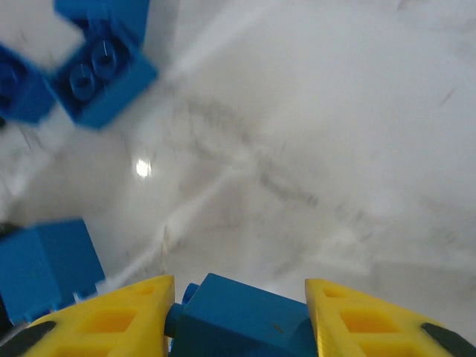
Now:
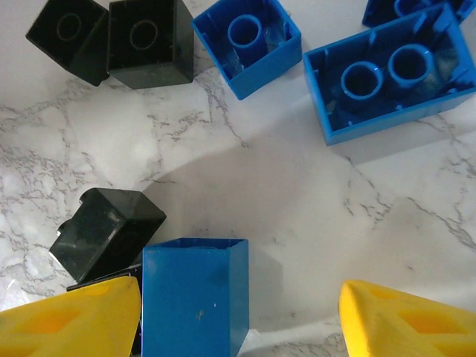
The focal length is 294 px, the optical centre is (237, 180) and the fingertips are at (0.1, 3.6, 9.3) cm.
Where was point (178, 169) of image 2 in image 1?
[22, 191]
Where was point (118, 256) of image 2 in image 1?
out of view
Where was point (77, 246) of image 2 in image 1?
out of view
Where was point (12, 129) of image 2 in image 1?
out of view
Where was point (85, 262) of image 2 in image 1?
out of view
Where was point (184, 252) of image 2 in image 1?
[13, 241]
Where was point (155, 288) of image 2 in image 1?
[2, 271]
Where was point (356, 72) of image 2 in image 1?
[76, 78]
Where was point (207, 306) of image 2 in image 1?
[35, 265]
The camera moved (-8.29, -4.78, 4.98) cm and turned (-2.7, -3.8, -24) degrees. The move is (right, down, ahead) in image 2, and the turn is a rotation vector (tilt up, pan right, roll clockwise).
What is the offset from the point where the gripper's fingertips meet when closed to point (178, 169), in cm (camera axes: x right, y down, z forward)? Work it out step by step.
Match in image 1: (22, 191)
Lens distortion: small
Corrected for the turn = (22, 191) rotated by (2.7, 3.8, 24) degrees = (65, 96)
Parallax in x = 65 − 178 = -113 px
Pixels from centre = 65 − 237 = -172 px
Depth = (focal length × move right − pixels from centre × move ahead) / parallax = (294 × (-8.29) − (-172) × 4.98) / (-113) = (-2437.26 − (-856.56)) / (-113) = -1580.7 / (-113) = 14.0 cm
Right of the camera = (x − centre x) × depth / focal length = (178 − 237) × 14.0 / 294 = -2.8 cm
Down from the camera = (y − centre y) × depth / focal length = (169 − 180) × 14.0 / 294 = -0.5 cm
Offset = (right, down, depth) − fingertips = (-2.8, -0.5, 14.0) − (0.1, 3.6, 9.3) = (-2.9, -4.1, 4.7) cm
Would closing now pinch that exact spot? no
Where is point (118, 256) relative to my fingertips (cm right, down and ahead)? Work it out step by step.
Match in image 1: out of view, so can't triangulate
Depth ≈ 11.9 cm
Right of the camera = (x − centre x) × depth / focal length = (118 − 237) × 11.9 / 294 = -4.8 cm
Down from the camera = (y − centre y) × depth / focal length = (256 − 180) × 11.9 / 294 = 3.1 cm
Offset = (right, down, depth) − fingertips = (-4.8, 3.1, 11.9) − (0.1, 3.6, 9.3) = (-4.9, -0.5, 2.6) cm
Would closing now pinch that exact spot? no
